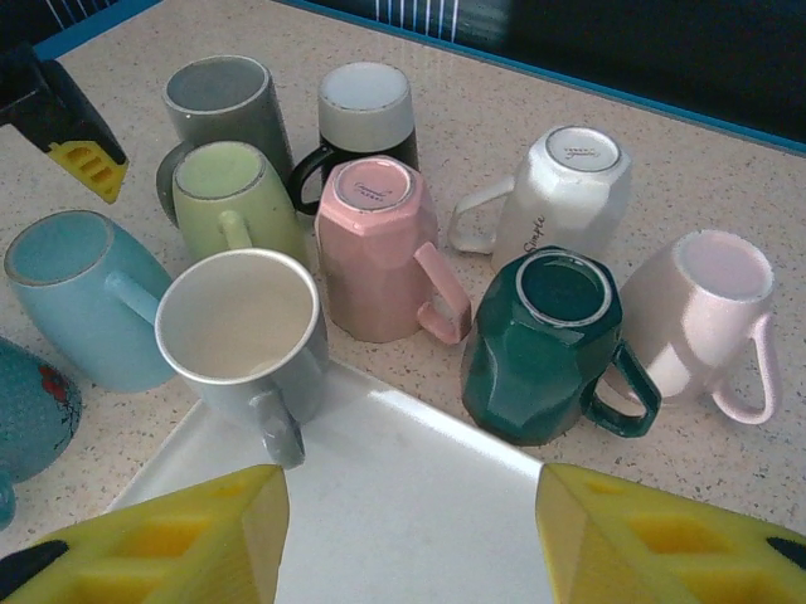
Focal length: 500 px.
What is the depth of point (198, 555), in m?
0.061
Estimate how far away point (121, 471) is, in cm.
30.3
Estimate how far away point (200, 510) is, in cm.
7.2
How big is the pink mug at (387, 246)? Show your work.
Physical size ≈ 12.4 cm
Edge pixels: (370, 158), (405, 336)
Apparent size = √((405 − 370)² + (336 − 158)²) = 181 px
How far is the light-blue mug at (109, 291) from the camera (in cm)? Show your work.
Physical size ≈ 7.8 cm
Edge pixels: (55, 346), (149, 251)
Apparent size = √((149 − 55)² + (346 − 251)²) = 134 px
Distance from the camera = focal length × physical size / apparent size = 500 × 7.8 / 134 = 29.1 cm
